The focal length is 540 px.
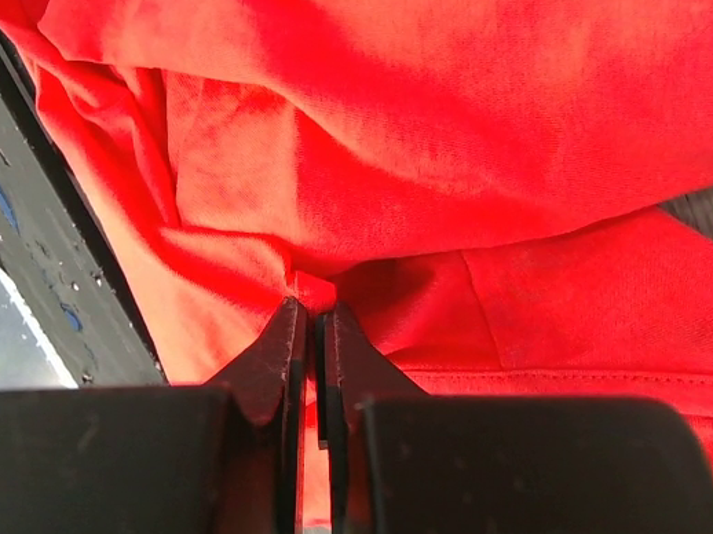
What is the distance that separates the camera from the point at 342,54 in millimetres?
133

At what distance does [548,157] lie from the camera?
126 mm

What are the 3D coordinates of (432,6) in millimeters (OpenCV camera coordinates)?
(18, -61, 125)

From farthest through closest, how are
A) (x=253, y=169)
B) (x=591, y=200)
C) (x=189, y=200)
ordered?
(x=189, y=200)
(x=253, y=169)
(x=591, y=200)

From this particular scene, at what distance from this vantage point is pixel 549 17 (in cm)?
11.8

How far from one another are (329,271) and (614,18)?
0.295 feet

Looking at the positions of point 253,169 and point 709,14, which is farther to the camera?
point 253,169

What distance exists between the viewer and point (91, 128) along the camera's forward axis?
0.209 metres

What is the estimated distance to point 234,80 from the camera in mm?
145

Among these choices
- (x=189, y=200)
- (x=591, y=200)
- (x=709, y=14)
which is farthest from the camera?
(x=189, y=200)

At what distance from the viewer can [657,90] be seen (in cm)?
11.6

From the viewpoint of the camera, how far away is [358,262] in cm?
14.6

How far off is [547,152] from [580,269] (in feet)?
0.118

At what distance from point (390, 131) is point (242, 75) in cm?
4.4

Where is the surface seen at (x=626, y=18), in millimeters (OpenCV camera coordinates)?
(57, -52, 113)

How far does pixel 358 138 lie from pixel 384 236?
2.6cm

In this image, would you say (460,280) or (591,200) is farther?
(460,280)

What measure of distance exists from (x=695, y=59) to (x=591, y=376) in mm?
78

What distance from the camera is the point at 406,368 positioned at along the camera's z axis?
0.160 metres

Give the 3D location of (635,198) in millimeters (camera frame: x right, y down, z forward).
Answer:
(66, -16, 129)

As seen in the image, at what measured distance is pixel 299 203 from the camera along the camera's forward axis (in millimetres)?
139

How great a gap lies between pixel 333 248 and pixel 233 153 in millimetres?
45
